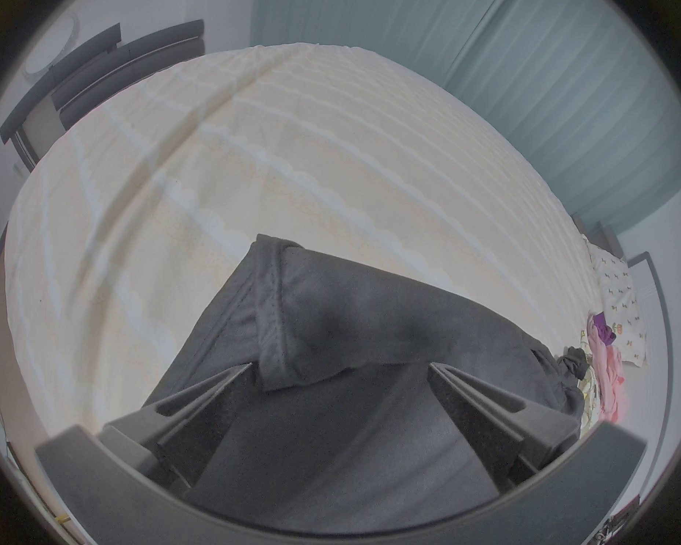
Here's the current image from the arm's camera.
Looking at this photo, what's the depth of the surface at (x=465, y=348)?
1: 25.2 cm
2: 13.0 cm
3: 94.9 cm
4: 48.9 cm
2
Can you estimate how far the surface at (x=413, y=149) is from the surface at (x=385, y=162)?
1: 3.6 cm
2: 7.6 cm
2
Give me the depth of the surface at (x=451, y=190).
1: 21.0 cm
2: 33.4 cm
1
What depth would a depth sensor at the camera report for the surface at (x=179, y=187)?
1: 24.5 cm
2: 11.7 cm
2
The surface at (x=400, y=209) — depth?
1: 16.7 cm
2: 11.9 cm
1
Is the surface at (x=187, y=295) farther from the camera than the surface at (x=385, y=162), or is it the other way around?
1: the surface at (x=187, y=295)
2: the surface at (x=385, y=162)
2
i need the depth for the surface at (x=413, y=149)
1: 14.9 cm
2: 9.9 cm
3: 22.4 cm
4: 6.6 cm
3
Estimate how far the surface at (x=187, y=295) lies from the surface at (x=400, y=209) in the physical scene.
1: 17.9 cm
2: 38.7 cm
3: 26.3 cm
4: 57.0 cm
1
